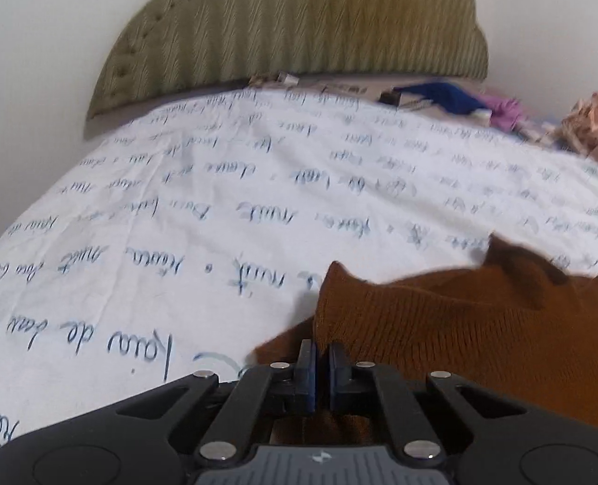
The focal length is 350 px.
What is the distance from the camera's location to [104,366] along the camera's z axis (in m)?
0.149

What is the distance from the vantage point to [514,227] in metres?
0.315

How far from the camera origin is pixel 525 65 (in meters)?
1.592

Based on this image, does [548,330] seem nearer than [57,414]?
No

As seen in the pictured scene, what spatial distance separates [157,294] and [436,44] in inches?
64.28

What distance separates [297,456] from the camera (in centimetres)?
5.8

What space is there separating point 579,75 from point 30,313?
2.387 m

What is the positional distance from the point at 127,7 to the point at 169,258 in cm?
73.3

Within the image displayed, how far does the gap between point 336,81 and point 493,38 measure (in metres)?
1.475

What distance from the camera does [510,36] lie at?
1577 millimetres

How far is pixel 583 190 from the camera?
1.398ft

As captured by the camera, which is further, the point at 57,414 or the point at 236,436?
the point at 57,414

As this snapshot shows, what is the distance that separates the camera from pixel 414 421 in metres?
0.064

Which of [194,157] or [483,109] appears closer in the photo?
[194,157]

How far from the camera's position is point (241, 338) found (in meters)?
0.181

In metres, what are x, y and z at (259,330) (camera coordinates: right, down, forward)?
(-0.022, 0.048, 0.186)

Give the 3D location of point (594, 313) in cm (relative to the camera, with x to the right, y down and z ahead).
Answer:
(26.0, 5.8, 21.9)

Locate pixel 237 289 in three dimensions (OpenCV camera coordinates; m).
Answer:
(-0.037, 0.028, 0.206)

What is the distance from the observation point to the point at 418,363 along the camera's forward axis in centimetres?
16.1

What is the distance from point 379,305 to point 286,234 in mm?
93

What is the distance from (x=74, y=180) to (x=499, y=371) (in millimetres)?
427

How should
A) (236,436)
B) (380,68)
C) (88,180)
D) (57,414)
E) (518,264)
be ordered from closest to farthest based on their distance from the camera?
(236,436) → (57,414) → (518,264) → (88,180) → (380,68)

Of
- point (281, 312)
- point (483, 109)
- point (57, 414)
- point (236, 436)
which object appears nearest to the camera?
point (236, 436)
